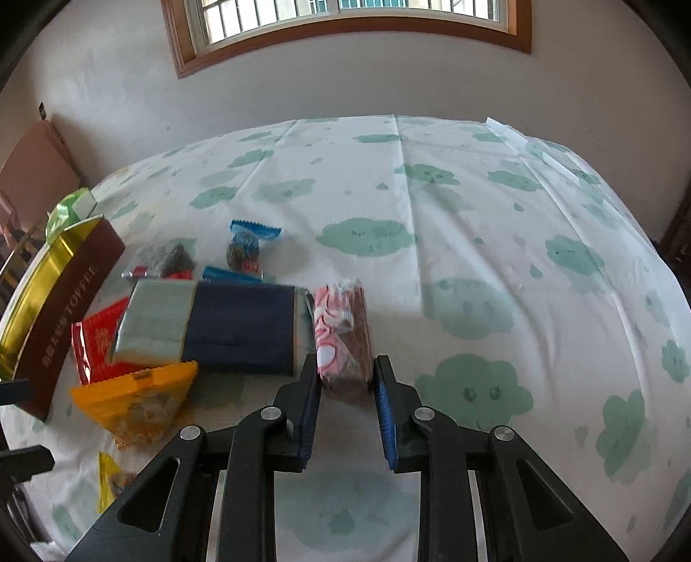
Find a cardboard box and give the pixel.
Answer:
(73, 313)

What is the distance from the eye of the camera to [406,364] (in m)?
0.13

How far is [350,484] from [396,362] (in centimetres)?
6.7

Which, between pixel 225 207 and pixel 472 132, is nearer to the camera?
pixel 225 207

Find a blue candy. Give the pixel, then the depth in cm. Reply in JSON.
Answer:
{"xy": [247, 246], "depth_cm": 17.7}

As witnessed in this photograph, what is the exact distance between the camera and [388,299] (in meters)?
0.16

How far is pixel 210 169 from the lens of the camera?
339 mm

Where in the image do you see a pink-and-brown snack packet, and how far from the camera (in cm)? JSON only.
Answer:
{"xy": [343, 330], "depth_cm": 11.2}

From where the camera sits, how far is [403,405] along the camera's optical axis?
3.35 inches

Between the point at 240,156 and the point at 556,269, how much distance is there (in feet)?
1.36

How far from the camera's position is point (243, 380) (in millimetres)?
133

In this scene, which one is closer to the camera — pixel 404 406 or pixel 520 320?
pixel 404 406

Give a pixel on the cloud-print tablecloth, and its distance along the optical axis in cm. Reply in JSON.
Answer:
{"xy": [475, 268], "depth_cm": 16.9}

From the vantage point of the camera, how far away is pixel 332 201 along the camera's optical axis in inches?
9.26

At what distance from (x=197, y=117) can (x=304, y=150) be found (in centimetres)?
118.2

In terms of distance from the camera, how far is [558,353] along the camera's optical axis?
0.12 metres

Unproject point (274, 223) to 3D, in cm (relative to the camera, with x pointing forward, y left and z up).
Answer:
(22.1, 6.1, 4.9)

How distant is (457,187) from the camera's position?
0.24 m

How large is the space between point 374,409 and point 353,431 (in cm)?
1.5

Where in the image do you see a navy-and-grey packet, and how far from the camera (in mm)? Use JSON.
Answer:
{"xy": [214, 327], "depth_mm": 128}

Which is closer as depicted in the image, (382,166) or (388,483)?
(388,483)

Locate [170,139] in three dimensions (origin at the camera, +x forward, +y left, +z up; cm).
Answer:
(110.8, 97.7, 80.6)
